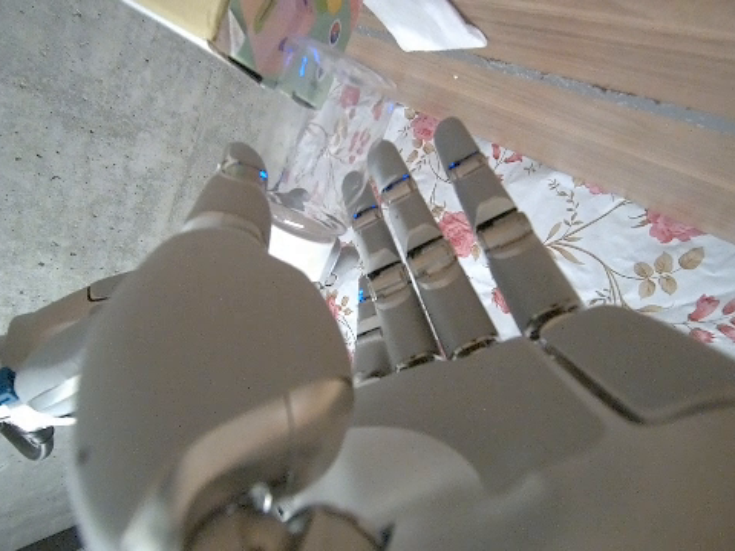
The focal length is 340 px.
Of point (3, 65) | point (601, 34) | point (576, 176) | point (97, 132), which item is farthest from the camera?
point (97, 132)

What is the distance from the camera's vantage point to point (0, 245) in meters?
0.608

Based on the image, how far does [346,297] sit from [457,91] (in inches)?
16.63

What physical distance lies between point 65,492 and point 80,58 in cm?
114.0

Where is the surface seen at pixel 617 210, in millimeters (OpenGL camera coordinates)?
(313, 74, -448)

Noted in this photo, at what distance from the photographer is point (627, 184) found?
1.250 ft

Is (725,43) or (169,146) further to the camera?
(169,146)

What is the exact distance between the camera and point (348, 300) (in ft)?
2.328

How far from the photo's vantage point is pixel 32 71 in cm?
53.5

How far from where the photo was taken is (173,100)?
692 millimetres

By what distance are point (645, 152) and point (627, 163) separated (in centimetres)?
4.7

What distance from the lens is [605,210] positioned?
0.455 meters

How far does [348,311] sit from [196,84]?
54.2 cm

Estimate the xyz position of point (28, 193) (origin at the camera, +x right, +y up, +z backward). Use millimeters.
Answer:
(-629, 139, -601)

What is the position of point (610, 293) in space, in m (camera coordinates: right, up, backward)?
(0.308, -0.021, -0.451)

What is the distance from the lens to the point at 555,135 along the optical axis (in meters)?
0.356

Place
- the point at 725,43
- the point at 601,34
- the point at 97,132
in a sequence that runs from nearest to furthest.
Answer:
the point at 725,43, the point at 601,34, the point at 97,132

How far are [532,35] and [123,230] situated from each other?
2.757 ft

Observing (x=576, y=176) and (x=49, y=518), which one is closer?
(x=576, y=176)

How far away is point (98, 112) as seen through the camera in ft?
2.025

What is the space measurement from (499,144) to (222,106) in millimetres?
604

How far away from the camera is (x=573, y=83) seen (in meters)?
0.240

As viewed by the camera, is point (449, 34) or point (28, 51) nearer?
point (449, 34)
